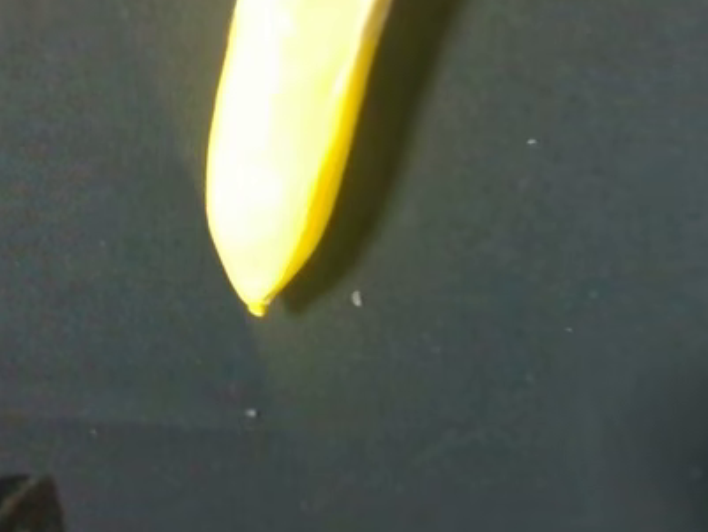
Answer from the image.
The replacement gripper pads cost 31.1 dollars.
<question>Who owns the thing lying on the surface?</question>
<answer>Can't tell from the photo.</answer>
<question>Depth reading at the point at [37, 338]? (in inches)</question>
<answer>11.6</answer>
<question>From where this photo was taken, how far away is the point at [50, 382]? (in inches)</question>
<answer>11.6</answer>
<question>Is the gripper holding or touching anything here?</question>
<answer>Nothing that can be seen.</answer>
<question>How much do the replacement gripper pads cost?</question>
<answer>They cost 31.1 dollars.</answer>
<question>camera to the banana near [309, 59] distance pls
(in inches)</question>
<answer>9.6</answer>
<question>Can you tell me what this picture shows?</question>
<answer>A brightly lit yellow object with a tapered tip, resembling a banana, lies on a dark surface dotted with a few small pale specks.</answer>
<question>So how far away from us is the point at [290, 114] in this picture? (in inches)</question>
<answer>9.8</answer>
